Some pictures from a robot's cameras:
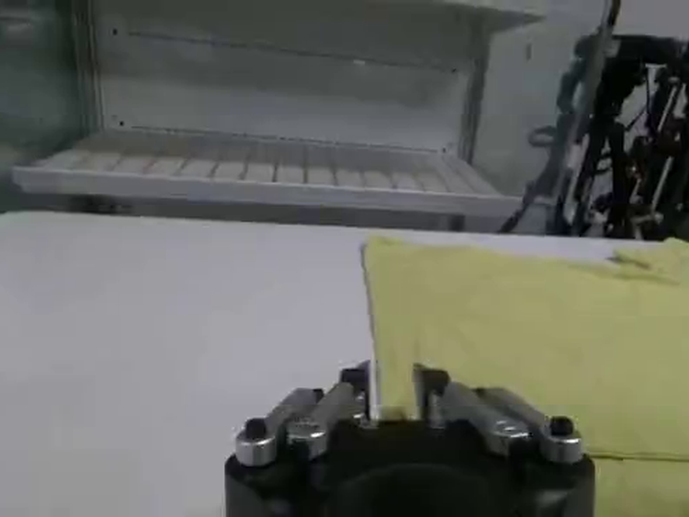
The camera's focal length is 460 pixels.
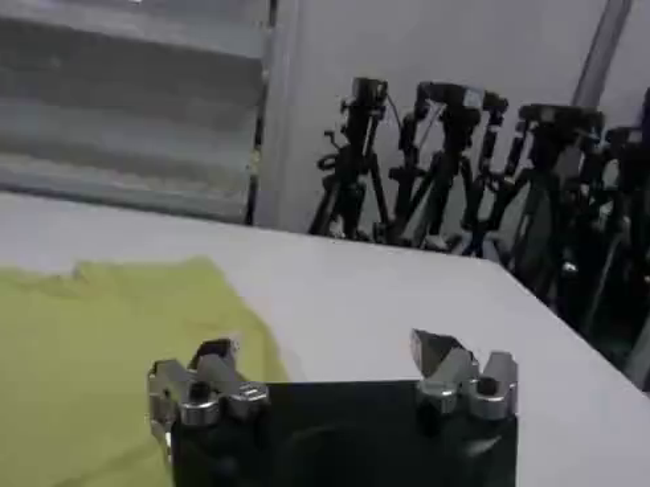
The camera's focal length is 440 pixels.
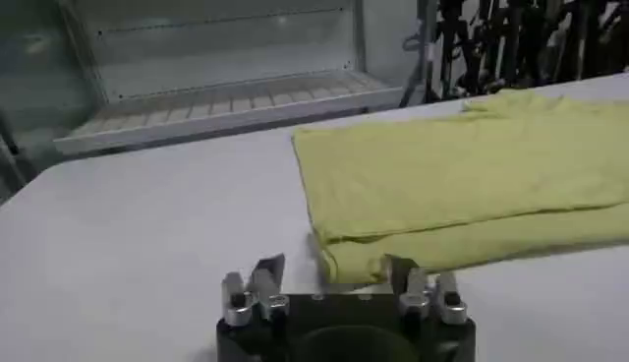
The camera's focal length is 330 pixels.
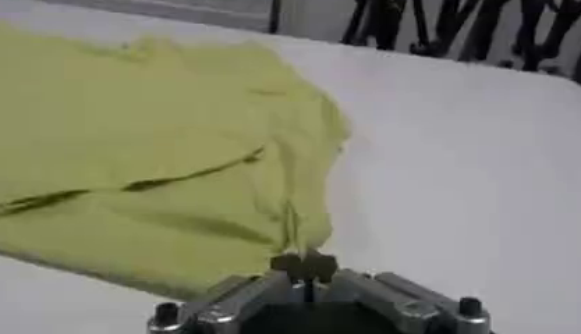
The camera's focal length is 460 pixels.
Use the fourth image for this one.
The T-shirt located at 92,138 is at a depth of 13 in.
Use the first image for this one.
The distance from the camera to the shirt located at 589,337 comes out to 13 in.
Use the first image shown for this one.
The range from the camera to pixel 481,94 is 45 in.
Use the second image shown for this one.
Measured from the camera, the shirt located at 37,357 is 13 in away.
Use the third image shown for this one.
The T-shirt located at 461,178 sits 13 in from the camera.
